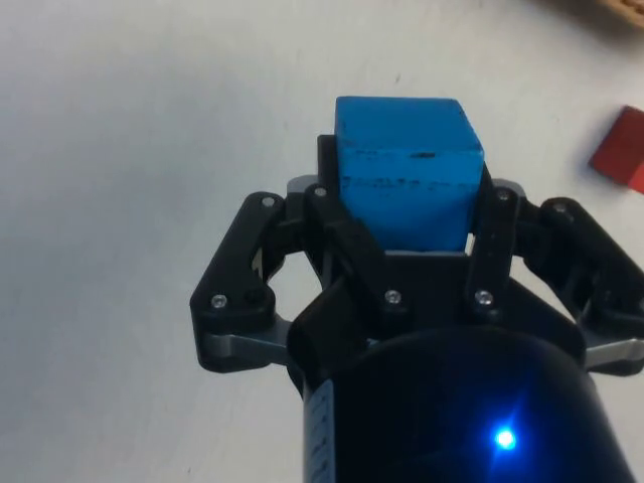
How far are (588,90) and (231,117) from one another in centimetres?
25.0

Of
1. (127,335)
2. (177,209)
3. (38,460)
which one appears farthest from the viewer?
(38,460)

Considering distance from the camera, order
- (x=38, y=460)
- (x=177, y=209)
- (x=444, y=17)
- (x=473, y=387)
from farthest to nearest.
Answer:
(x=38, y=460) > (x=177, y=209) > (x=444, y=17) > (x=473, y=387)

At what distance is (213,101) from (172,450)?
0.299 m

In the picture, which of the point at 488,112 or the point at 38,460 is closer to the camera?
the point at 488,112

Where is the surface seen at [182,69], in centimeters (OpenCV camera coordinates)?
(-8.9, -11.5, 38.7)

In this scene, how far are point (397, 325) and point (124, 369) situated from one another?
0.393 m

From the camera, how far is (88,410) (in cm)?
49.2

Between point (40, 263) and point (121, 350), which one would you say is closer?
point (40, 263)

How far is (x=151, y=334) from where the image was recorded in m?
0.470

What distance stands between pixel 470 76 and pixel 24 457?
0.456 m

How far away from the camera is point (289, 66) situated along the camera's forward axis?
396mm

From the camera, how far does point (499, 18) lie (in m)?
0.403

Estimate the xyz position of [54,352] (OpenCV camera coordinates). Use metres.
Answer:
(-0.203, 0.076, 0.465)

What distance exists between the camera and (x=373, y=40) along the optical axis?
397mm

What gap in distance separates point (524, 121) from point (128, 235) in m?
0.292

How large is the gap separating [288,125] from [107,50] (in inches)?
4.72

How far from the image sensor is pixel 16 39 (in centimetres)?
36.6

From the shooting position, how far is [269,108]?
0.406 metres

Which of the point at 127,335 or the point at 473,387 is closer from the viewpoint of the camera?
the point at 473,387

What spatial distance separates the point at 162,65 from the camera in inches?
15.14

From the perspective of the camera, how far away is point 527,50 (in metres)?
0.415

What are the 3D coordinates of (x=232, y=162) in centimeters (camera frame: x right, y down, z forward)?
(-6.2, -6.1, 41.8)
